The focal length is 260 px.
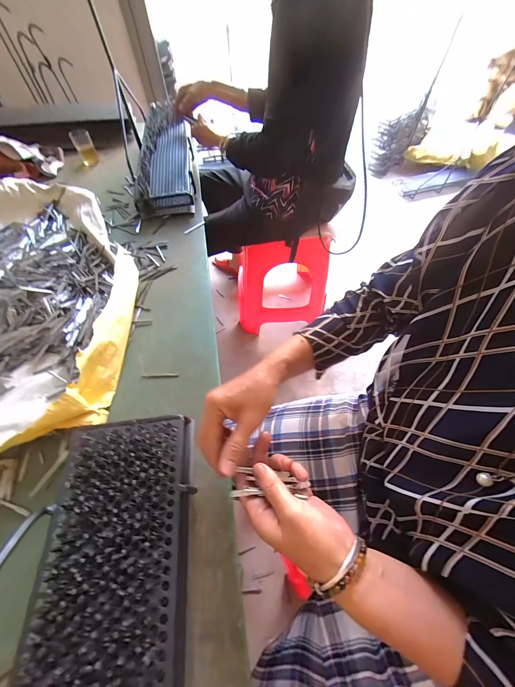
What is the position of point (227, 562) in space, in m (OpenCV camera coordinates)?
(-0.037, 0.266, 0.316)

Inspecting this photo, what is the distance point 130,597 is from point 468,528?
0.308 meters

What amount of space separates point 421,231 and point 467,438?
7.549 ft

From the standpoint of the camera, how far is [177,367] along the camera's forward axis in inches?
18.09

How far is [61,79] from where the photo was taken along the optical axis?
1.258m

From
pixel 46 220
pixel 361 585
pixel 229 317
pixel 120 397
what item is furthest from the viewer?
pixel 229 317

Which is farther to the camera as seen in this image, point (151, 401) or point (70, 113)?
point (70, 113)

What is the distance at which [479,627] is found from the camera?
8.29 inches

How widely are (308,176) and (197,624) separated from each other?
99.9 centimetres

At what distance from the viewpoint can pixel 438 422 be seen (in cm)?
24.9

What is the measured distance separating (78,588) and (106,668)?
66 millimetres

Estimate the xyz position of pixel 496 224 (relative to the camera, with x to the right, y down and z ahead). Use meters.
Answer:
(0.183, -0.091, 0.201)

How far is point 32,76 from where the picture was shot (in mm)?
1250

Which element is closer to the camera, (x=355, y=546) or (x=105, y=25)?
(x=355, y=546)

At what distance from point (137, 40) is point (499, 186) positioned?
2229mm

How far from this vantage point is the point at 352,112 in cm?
59.3

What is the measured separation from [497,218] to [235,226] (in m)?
0.774

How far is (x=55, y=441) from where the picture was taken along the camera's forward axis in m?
0.399

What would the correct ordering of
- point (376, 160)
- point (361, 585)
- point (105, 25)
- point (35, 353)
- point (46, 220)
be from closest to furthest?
point (361, 585)
point (35, 353)
point (46, 220)
point (105, 25)
point (376, 160)

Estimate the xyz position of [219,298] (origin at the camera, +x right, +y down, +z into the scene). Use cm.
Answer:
(-20.0, -23.4, 134.4)

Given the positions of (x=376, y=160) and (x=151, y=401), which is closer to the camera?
(x=151, y=401)

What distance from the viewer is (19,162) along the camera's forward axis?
85.2 centimetres

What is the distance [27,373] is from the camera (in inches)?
18.35
